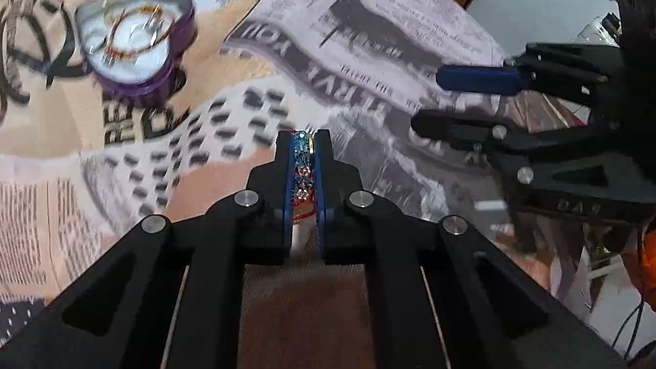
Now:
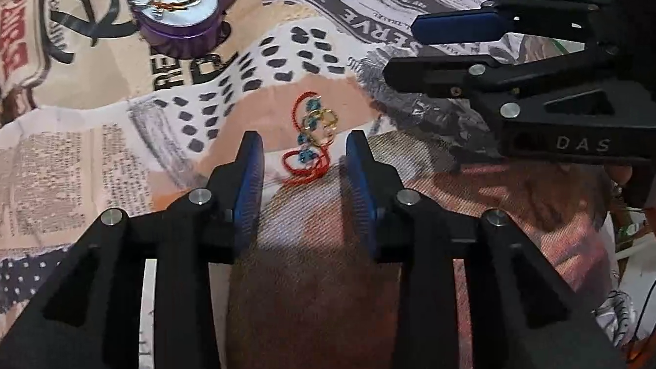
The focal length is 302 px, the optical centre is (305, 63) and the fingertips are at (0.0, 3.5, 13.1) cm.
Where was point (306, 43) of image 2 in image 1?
[260, 109]
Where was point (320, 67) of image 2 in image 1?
[271, 141]
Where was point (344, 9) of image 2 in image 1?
[306, 63]
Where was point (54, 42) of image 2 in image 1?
[10, 81]
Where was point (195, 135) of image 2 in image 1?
[145, 199]
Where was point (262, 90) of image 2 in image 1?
[208, 166]
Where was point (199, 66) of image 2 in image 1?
[151, 120]
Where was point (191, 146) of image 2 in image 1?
[141, 211]
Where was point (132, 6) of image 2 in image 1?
[83, 49]
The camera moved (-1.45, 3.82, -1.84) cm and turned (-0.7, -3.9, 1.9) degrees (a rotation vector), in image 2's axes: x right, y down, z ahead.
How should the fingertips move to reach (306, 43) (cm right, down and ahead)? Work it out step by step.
In image 1: (260, 109)
Lens distortion: small
Without the rotation = (260, 109) rotated by (0.7, 3.9, -1.9) degrees = (282, 106)
Parallax in y = 106 − 43 = 63 px
Pixels from centre = 106 − 63 = 43 px
Depth = (focal length × move down − pixels from centre × move ahead) / parallax = (302 × 3.82 − 43 × (-1.84)) / 63 = (1153.64 − (-79.12)) / 63 = 1232.76 / 63 = 19.6 cm
Right of the camera = (x − centre x) × depth / focal length = (306 − 305) × 19.6 / 302 = 0.1 cm
Down from the camera = (y − centre y) × depth / focal length = (43 − 63) × 19.6 / 302 = -1.3 cm
Offset = (right, down, depth) − fingertips = (0.1, -1.3, 19.6) − (0.0, 3.5, 13.1) = (0.1, -4.8, 6.5) cm
Is that point where the fingertips would close? no
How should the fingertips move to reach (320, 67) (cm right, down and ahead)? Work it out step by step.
In image 1: (271, 141)
Lens distortion: small
Without the rotation = (271, 141) rotated by (0.7, 3.9, -1.9) degrees = (294, 137)
Parallax in y = 137 − 67 = 70 px
Pixels from centre = 137 − 63 = 74 px
Depth = (focal length × move down − pixels from centre × move ahead) / parallax = (302 × 3.82 − 74 × (-1.84)) / 70 = (1153.64 − (-136.16)) / 70 = 1289.8 / 70 = 18.4 cm
Right of the camera = (x − centre x) × depth / focal length = (320 − 305) × 18.4 / 302 = 0.9 cm
Down from the camera = (y − centre y) × depth / focal length = (67 − 63) × 18.4 / 302 = 0.2 cm
Offset = (right, down, depth) − fingertips = (0.9, 0.2, 18.4) − (0.0, 3.5, 13.1) = (0.9, -3.3, 5.3) cm
Is that point where the fingertips would close? no
